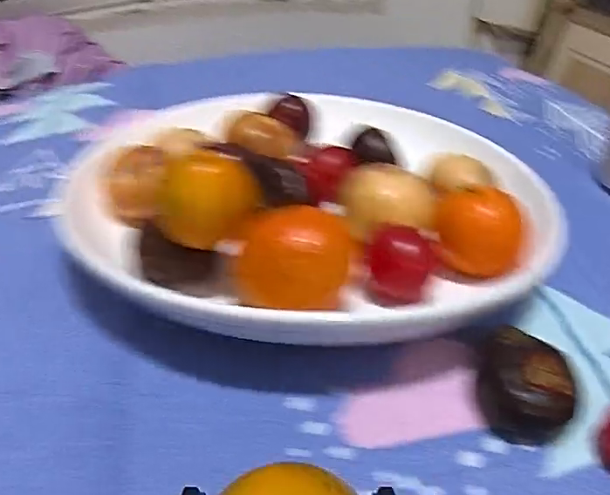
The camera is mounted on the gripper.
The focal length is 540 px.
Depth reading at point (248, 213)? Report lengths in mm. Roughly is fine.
about 208 mm
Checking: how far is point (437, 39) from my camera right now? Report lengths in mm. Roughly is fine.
about 1475 mm
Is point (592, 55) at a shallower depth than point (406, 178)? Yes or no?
no
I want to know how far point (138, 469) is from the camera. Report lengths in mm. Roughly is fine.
about 161 mm
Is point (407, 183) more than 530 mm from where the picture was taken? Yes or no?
no
